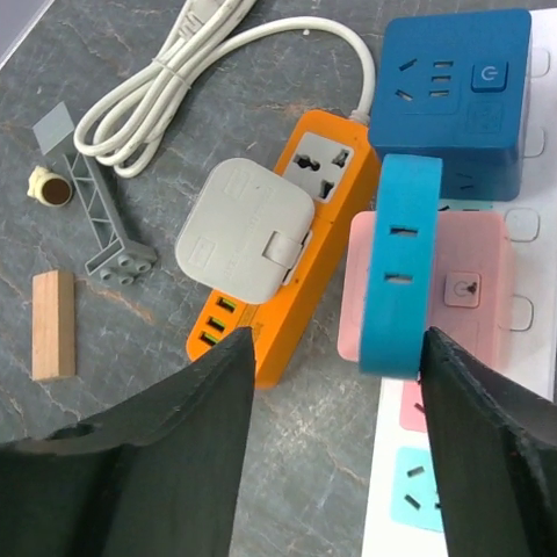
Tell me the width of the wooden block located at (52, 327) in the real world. It's about 2.9 cm across.
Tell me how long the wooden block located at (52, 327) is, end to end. 7.5 cm or so.
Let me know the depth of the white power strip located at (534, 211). Approximately 23.4 cm.
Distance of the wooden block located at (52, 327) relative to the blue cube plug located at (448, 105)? 30.0 cm or so.
